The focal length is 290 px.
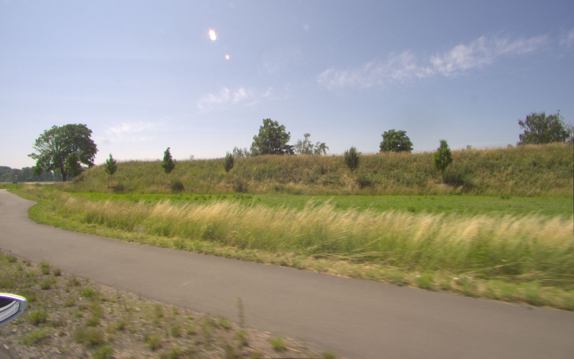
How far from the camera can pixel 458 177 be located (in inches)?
1511

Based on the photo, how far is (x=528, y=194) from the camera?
3363 cm

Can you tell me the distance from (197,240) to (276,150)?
5076 centimetres

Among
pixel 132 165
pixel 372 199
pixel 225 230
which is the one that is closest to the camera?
pixel 225 230

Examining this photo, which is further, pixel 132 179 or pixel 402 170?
pixel 132 179

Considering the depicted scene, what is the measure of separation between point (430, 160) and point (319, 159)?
16.1m

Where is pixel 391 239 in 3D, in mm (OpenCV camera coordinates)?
(2458, 1236, 6906)

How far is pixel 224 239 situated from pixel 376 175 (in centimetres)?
3575

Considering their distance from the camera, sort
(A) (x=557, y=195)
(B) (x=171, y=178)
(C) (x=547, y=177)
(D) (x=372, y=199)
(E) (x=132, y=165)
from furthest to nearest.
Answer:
(E) (x=132, y=165), (B) (x=171, y=178), (C) (x=547, y=177), (A) (x=557, y=195), (D) (x=372, y=199)

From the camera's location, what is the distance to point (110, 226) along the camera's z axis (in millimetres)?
12866

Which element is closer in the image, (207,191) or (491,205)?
(491,205)

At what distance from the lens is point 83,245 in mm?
8527

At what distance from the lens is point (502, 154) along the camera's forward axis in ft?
134

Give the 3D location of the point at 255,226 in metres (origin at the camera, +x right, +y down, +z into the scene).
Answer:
(-0.94, 1.19, 8.72)

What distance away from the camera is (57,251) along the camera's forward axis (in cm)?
755

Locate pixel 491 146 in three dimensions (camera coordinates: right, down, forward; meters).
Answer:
(29.82, -5.36, 42.81)

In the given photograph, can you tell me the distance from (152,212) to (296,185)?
91.7 feet

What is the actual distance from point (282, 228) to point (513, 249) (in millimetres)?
5192

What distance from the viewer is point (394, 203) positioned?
84.9 ft

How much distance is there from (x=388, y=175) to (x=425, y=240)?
3641 centimetres

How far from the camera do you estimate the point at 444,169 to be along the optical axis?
124ft

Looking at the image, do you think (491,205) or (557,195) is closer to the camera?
(491,205)

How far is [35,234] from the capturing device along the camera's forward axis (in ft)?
33.7
